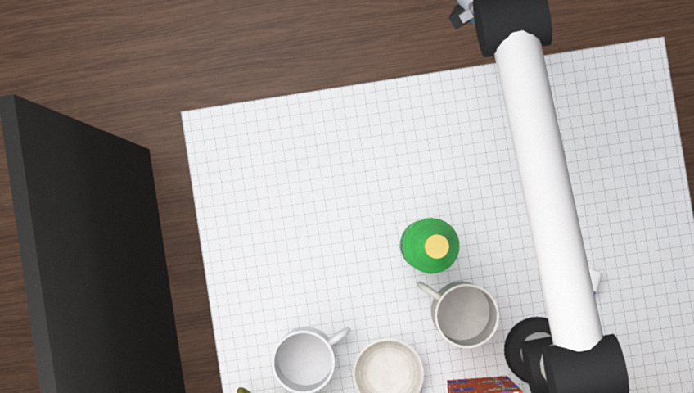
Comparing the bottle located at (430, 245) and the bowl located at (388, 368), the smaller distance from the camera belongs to the bottle.
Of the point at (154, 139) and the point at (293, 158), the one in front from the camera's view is the point at (293, 158).
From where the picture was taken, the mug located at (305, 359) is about 1.82 m away.
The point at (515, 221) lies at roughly 1.83 m from the camera.
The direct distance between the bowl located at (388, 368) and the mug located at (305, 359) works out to 0.13 m.
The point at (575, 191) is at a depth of 1.83 m.
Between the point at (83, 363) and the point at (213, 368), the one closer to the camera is the point at (83, 363).
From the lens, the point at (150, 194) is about 2.37 m away.
